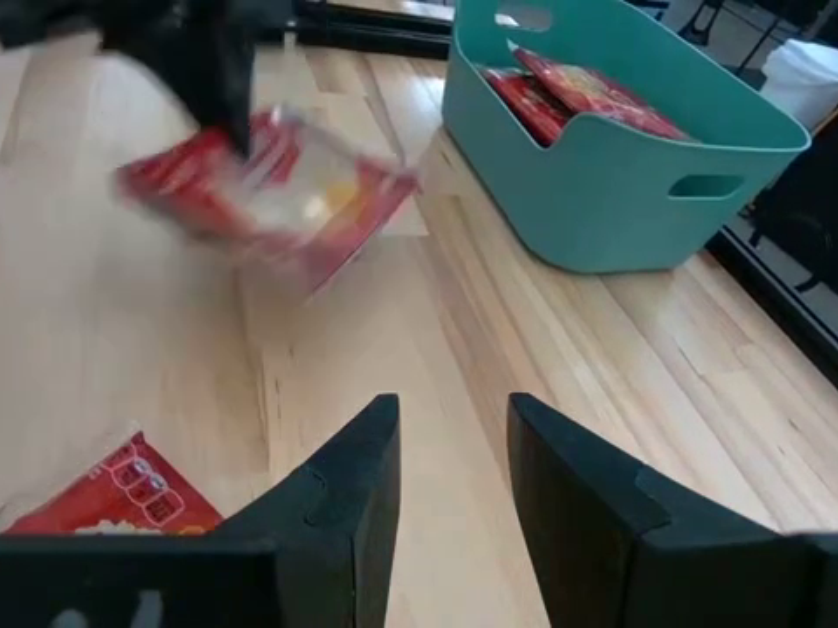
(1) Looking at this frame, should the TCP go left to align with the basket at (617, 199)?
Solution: no
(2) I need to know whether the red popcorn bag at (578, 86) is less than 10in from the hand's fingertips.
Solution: no
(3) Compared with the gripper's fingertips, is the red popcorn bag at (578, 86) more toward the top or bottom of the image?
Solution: top
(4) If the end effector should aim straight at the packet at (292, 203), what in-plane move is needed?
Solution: left by 2.7in and up by 0.3in
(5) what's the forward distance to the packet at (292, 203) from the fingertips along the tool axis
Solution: approximately 7.8in
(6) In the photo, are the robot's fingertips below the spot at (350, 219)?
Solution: yes
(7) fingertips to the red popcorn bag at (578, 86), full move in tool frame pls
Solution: right by 4.7in, up by 2.7in and forward by 14.6in
